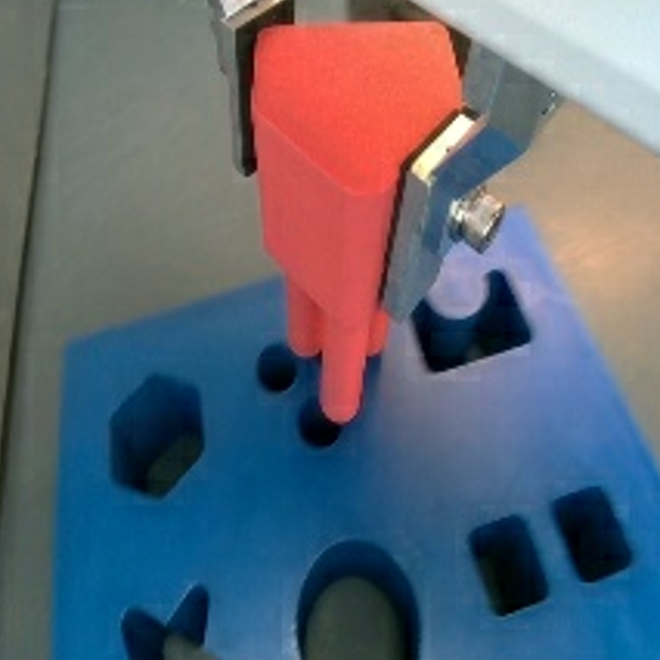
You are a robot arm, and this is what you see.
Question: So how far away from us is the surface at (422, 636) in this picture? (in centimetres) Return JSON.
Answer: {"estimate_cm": 17.1}

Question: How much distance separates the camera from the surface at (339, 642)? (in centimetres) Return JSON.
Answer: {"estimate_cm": 21.2}

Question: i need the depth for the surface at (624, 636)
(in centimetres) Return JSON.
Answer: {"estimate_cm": 17.1}

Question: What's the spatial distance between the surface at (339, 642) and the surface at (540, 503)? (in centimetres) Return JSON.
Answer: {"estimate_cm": 9.4}

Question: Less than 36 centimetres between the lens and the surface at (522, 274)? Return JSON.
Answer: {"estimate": true}

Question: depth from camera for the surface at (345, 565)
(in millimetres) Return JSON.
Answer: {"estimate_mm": 206}

